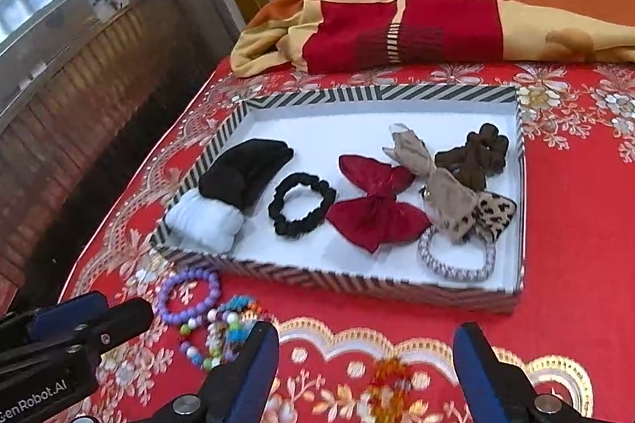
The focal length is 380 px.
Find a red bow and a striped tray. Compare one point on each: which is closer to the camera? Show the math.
Red bow: at (375, 218), depth: about 29.0 cm
Striped tray: at (473, 296), depth: about 23.0 cm
Compare the depths: 23.0 < 29.0
Closer to the camera: striped tray
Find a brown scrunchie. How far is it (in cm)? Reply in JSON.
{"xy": [480, 158], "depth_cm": 30.4}
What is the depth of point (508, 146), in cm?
32.6
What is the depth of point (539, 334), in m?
0.229
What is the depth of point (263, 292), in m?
0.305
